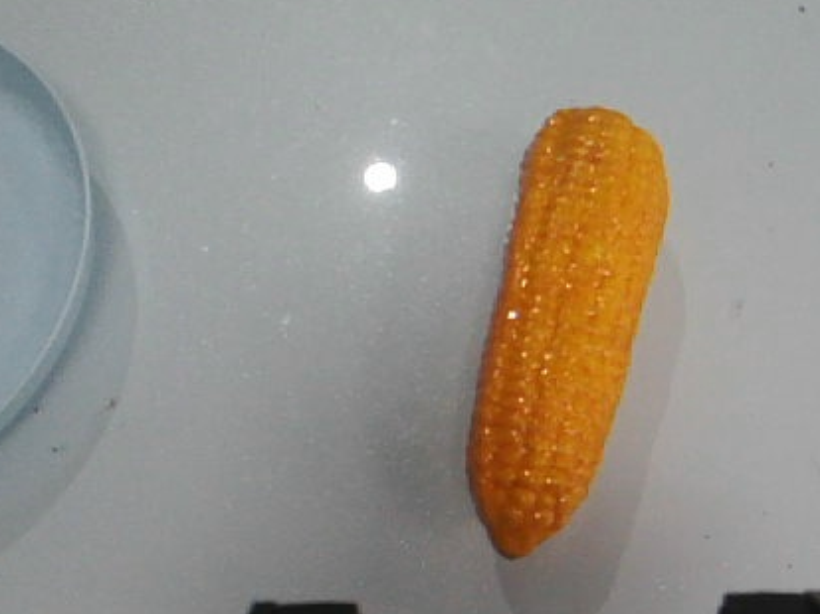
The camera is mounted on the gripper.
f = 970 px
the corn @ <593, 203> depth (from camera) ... 0.276 metres
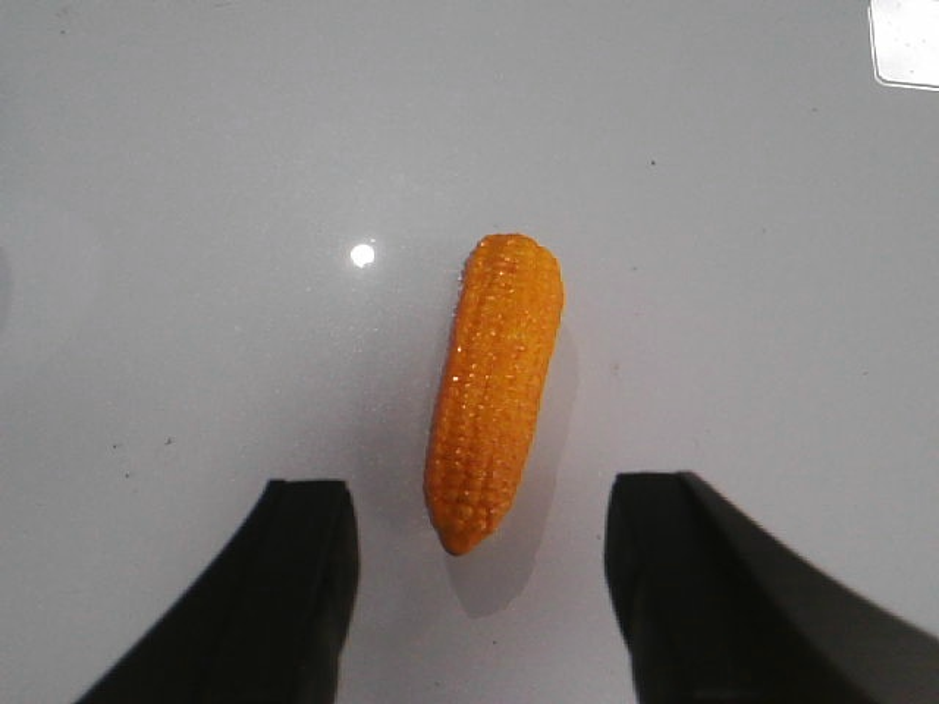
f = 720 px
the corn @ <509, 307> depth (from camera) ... 0.293 metres
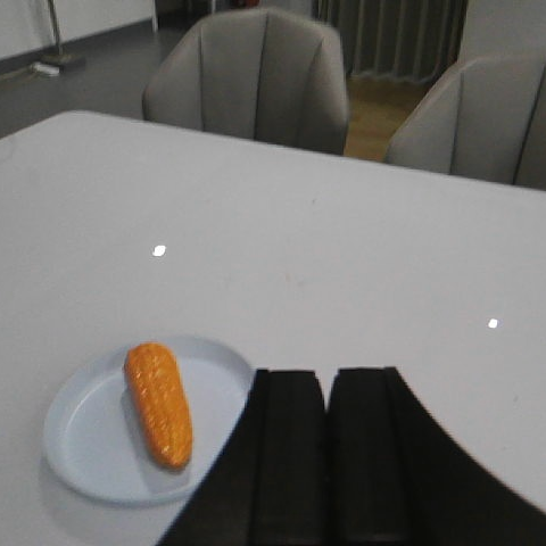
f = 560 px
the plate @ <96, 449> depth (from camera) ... 0.477 metres
